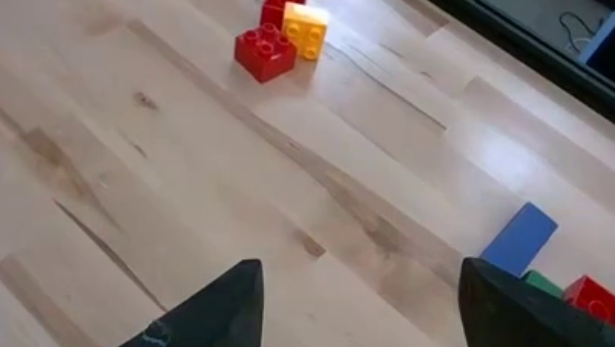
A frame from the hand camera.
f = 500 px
Question: If a robot used the blue block at (523, 235)'s position as its estimate of where the yellow cube at (305, 19) is, which way would that estimate be off in the image, left or right?
Answer: Right.

Question: Sliding a ruler held flat across the picture from its bottom edge upward, which of the yellow cube at (305, 19) or the blue block at (523, 235) does the ruler reach first?
Answer: The blue block.

Question: Dragging a cursor across the photo from the left edge to the right edge, which would it pass first, the yellow cube at (305, 19) or the blue block at (523, 235)?
Answer: The yellow cube.

Question: If a printer prints this photo starting from its bottom edge, which of the blue block at (523, 235) or the yellow cube at (305, 19) gets printed first?
Answer: The blue block.

